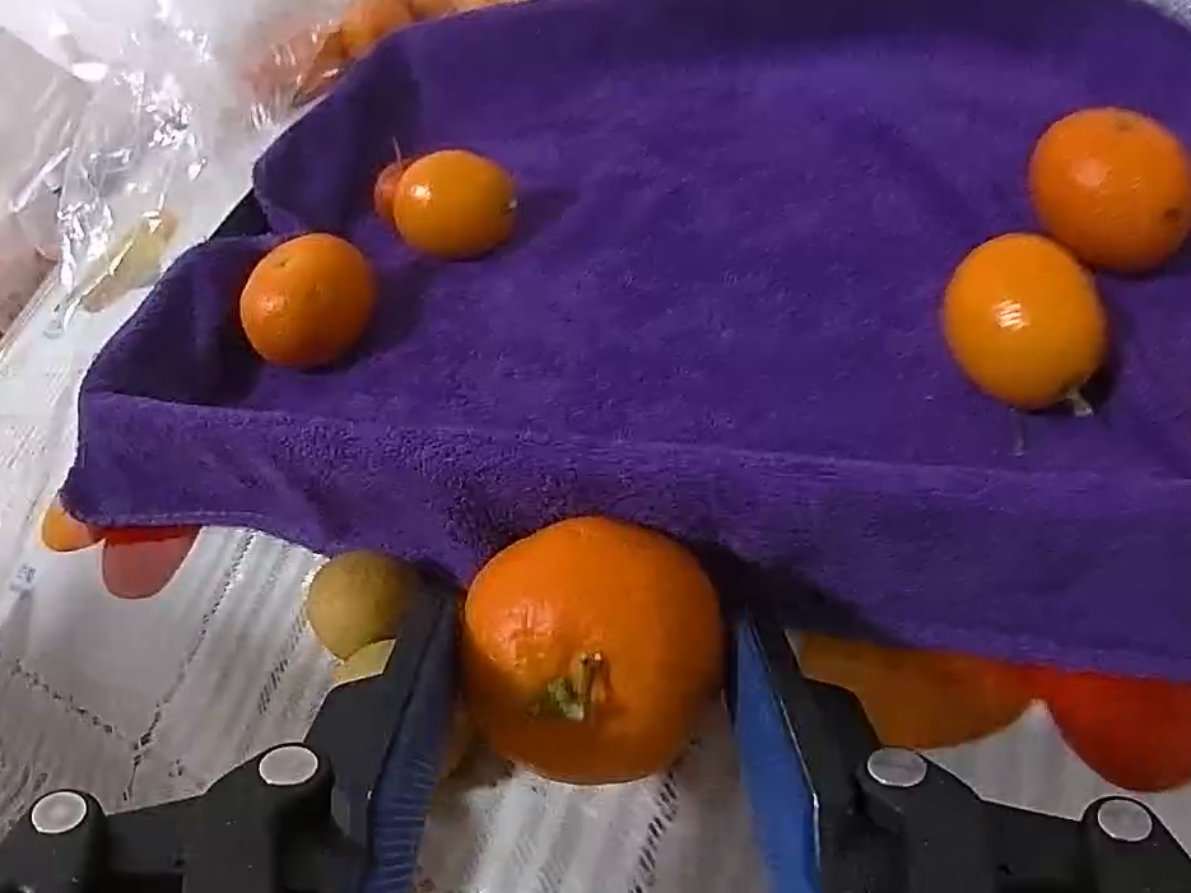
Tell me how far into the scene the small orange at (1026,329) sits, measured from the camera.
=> about 0.13 meters
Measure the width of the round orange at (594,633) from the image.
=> about 0.04 meters
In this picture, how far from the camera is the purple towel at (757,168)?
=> about 0.21 meters
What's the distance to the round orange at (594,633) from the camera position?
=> about 0.10 meters
